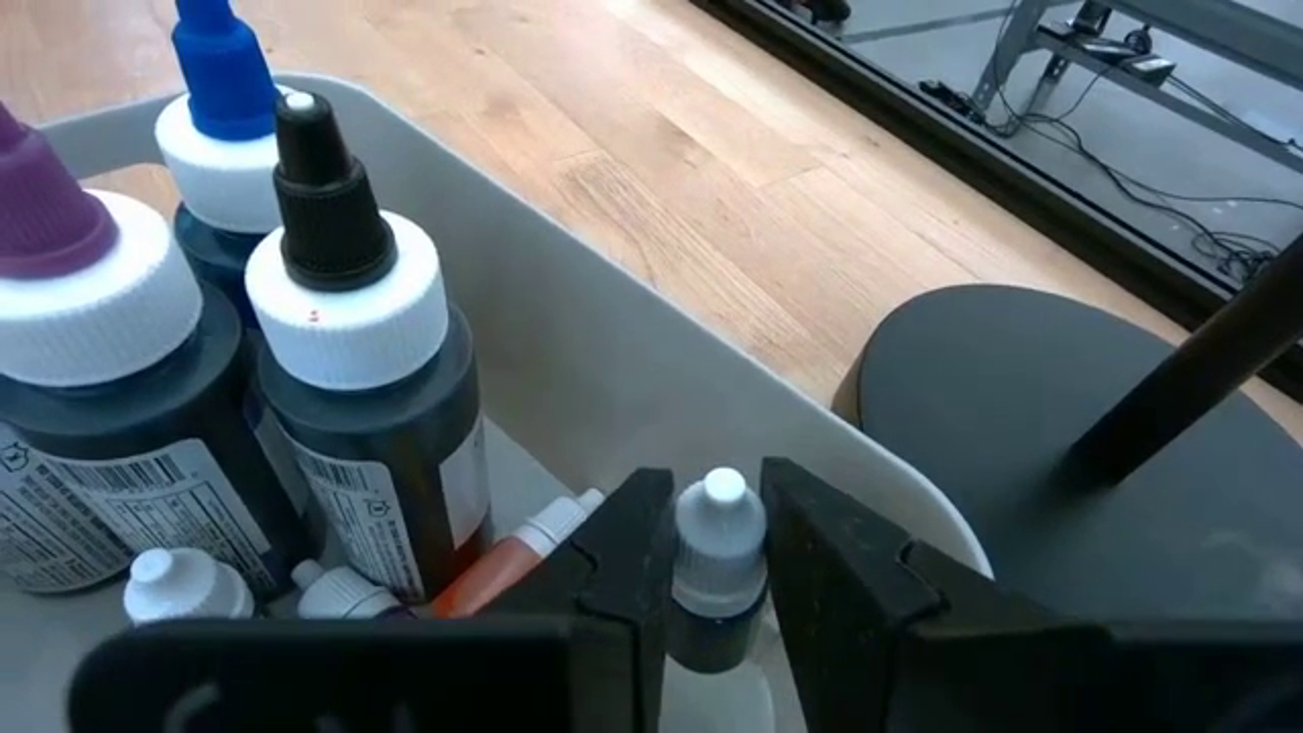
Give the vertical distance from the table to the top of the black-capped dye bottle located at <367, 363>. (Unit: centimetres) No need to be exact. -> 12
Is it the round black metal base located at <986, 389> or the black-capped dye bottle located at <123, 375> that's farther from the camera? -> round black metal base
